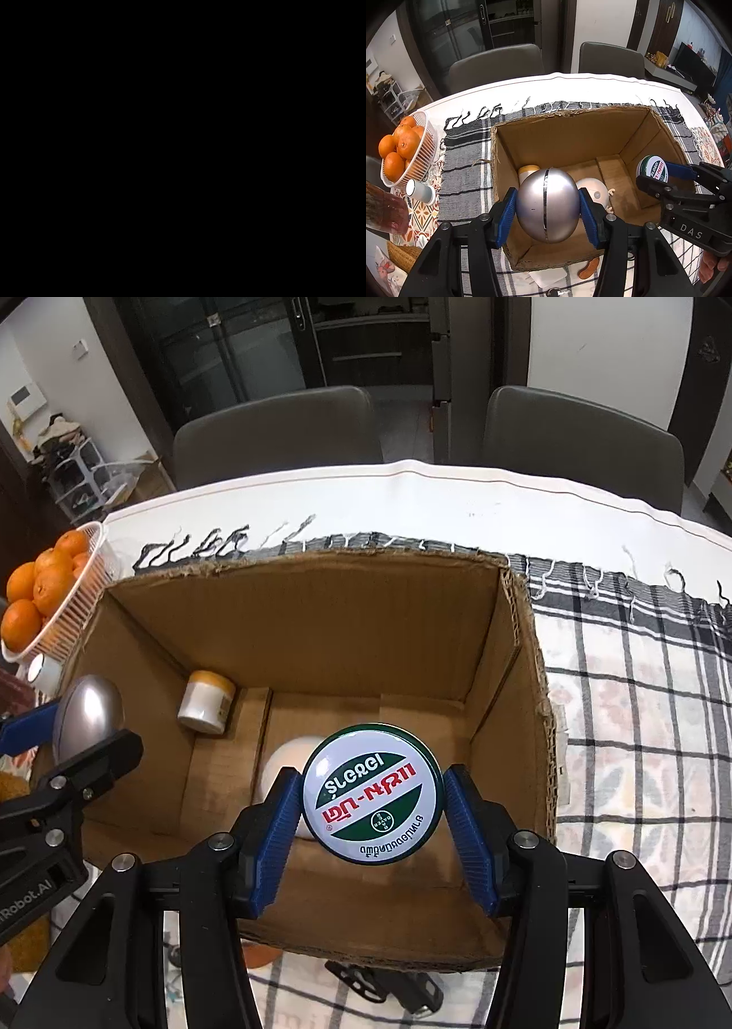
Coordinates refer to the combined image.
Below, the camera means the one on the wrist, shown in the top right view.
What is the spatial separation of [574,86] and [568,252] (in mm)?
448

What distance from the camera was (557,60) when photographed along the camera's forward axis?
1.321m

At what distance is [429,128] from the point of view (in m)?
0.278

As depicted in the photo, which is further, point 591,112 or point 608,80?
point 608,80

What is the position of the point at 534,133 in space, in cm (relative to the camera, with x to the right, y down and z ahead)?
(-1.7, -2.7, 16.9)

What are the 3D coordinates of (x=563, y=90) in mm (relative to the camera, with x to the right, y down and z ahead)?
(50, -205, 405)

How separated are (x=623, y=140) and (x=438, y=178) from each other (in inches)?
16.55

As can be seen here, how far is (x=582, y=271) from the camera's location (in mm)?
176

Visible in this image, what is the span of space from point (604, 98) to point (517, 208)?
41.4cm

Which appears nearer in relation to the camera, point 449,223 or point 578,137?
point 449,223

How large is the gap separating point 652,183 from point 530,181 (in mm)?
119

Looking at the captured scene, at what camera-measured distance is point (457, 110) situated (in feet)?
1.240

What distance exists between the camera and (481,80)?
0.432 metres

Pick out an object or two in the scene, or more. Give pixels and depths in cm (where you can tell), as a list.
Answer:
- open cardboard box (572, 134): 19.0 cm
- tin (653, 169): 13.0 cm
- white charger (549, 277)
- small white cup (419, 189)

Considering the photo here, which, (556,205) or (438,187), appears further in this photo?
(438,187)

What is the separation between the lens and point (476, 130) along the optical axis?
1.086 feet

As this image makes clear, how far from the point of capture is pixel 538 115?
0.152 m

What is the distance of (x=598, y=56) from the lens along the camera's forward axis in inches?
17.80
